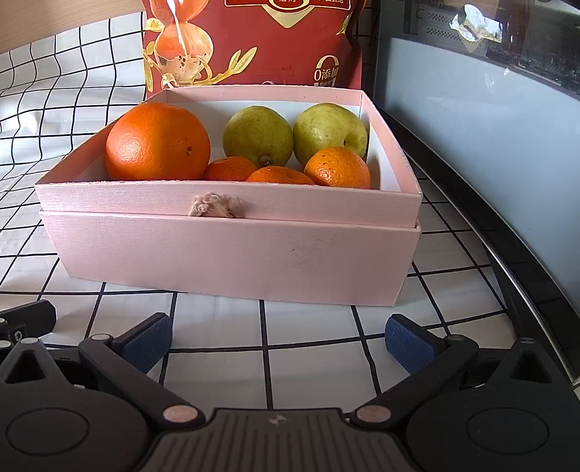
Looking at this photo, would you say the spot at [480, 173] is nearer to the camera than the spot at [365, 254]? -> no
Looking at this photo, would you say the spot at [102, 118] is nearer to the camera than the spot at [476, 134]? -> no
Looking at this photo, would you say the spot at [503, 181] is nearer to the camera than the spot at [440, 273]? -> yes
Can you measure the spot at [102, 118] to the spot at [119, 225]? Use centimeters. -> ~29.9 centimeters
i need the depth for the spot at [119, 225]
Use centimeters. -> ~14.3 centimeters
